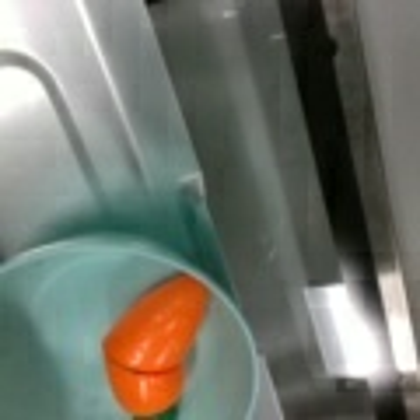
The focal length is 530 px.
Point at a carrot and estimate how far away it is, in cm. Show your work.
Location: (155, 344)
Opposite edges: (113, 329), (186, 352)
Size in pixels = √((186 − 113)² + (352 − 329)²) = 77 px
Actual size ≈ 3.4 cm
Depth = focal length × actual size / size in pixels = 530 × 3.4 / 77 = 23.4 cm
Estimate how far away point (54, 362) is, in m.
0.262
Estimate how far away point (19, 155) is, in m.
0.225
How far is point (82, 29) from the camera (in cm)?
20.8
